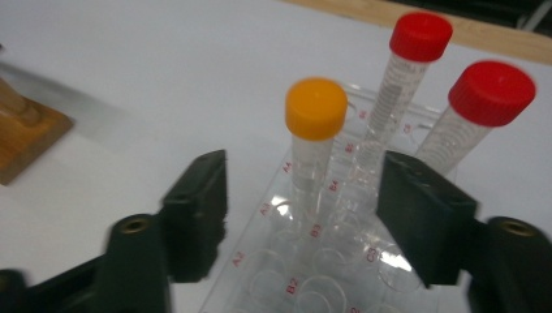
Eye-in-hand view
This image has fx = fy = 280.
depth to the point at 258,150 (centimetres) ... 23.0
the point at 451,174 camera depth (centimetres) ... 21.3
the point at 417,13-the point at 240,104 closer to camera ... point at 417,13
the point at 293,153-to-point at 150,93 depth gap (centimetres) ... 15.7
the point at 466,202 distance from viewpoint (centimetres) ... 6.3
